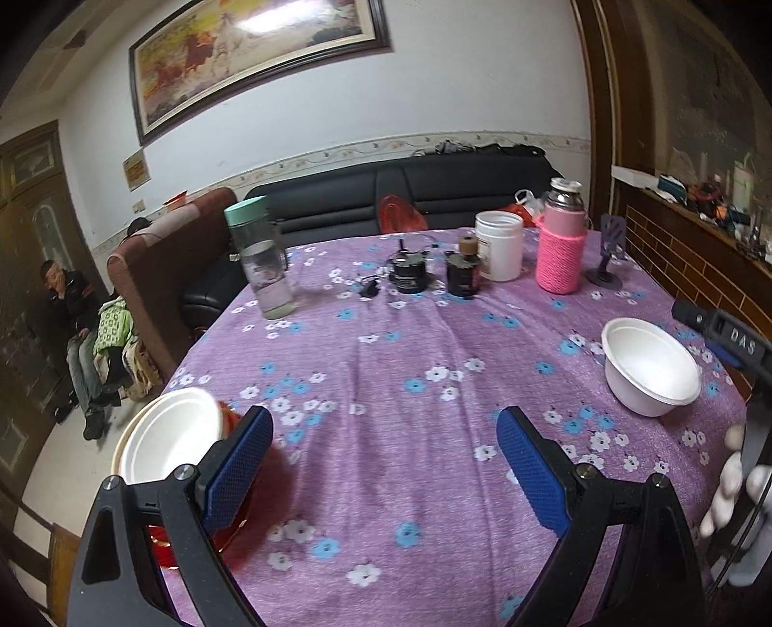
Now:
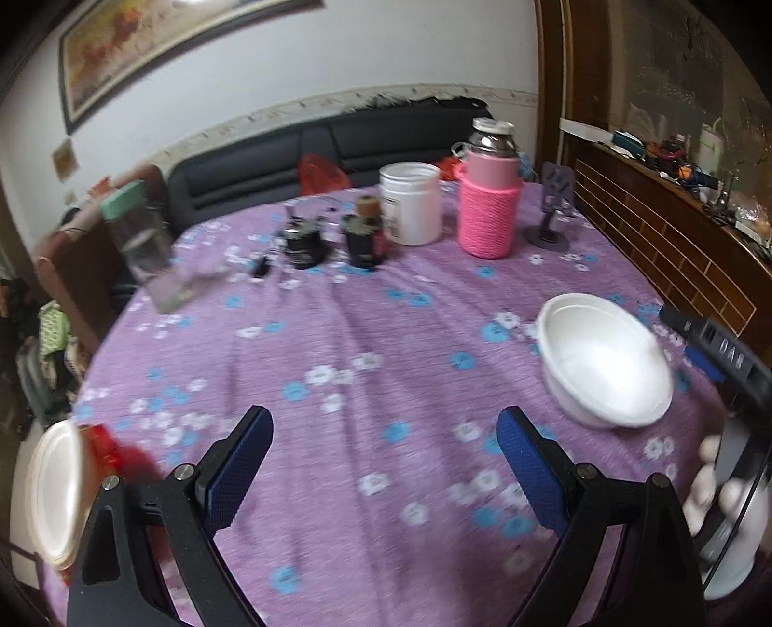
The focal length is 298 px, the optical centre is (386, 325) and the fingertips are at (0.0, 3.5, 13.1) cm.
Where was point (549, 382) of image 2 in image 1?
[610, 383]
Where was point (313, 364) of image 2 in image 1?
[430, 366]
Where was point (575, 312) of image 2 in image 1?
[629, 332]
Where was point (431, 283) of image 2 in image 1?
[518, 310]
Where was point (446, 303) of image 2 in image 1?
[530, 325]
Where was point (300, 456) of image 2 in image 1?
[422, 434]
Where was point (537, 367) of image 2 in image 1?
[601, 373]
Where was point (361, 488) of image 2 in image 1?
[475, 456]
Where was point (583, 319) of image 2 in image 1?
[635, 338]
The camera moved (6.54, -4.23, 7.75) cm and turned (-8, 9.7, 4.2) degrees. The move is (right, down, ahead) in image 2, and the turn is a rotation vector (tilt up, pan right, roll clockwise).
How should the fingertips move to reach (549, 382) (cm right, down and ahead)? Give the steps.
Match in image 1: (610, 383)
Lens distortion: large, but it mostly cancels out here
Without the rotation = (610, 383) rotated by (8, -9.7, -4.2) degrees = (539, 324)
Parallax in y = 324 - 382 = -58 px
Pixels from centre = 324 - 325 = -1 px
Depth = (focal length * move down - pixels from centre * move ahead) / parallax = (298 * (-4.23) - (-1) * 7.75) / (-58) = (-1260.54 - (-7.75)) / (-58) = -1252.79 / (-58) = 21.6 cm
Right of the camera: about 13.5 cm
Down from the camera: about 4.8 cm
From the fingertips = (right, down, depth) - fingertips = (13.5, 4.8, 21.6) - (0.0, 3.5, 13.1) = (13.5, 1.3, 8.5) cm
Between the fingers? no
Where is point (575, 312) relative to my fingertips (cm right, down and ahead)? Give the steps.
Match in image 1: (629, 332)
Lens distortion: large, but it mostly cancels out here
Without the rotation = (629, 332) rotated by (8, -9.7, -4.2) degrees = (555, 277)
Parallax in y = 277 - 312 = -35 px
Pixels from centre = 277 - 325 = -48 px
Depth = (focal length * move down - pixels from centre * move ahead) / parallax = (298 * (-4.23) - (-48) * 7.75) / (-35) = (-1260.54 - (-372)) / (-35) = -888.54 / (-35) = 25.4 cm
Right of the camera: about 19.0 cm
Down from the camera: about -1.3 cm
From the fingertips = (right, down, depth) - fingertips = (19.0, -1.3, 25.4) - (0.0, 3.5, 13.1) = (19.0, -4.8, 12.3) cm
Between the fingers? no
